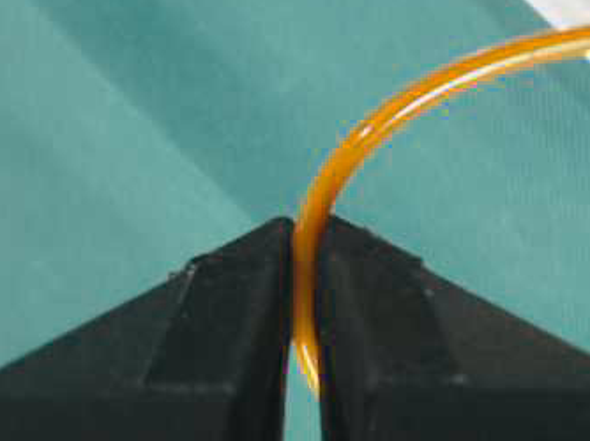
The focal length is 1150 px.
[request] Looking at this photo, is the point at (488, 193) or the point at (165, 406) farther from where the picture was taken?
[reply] the point at (488, 193)
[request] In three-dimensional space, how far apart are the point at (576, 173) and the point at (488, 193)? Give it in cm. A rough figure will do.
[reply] roughly 2 cm
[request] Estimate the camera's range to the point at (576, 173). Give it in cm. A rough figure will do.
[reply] roughly 28 cm
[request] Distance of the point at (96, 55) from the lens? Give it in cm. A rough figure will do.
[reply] roughly 31 cm
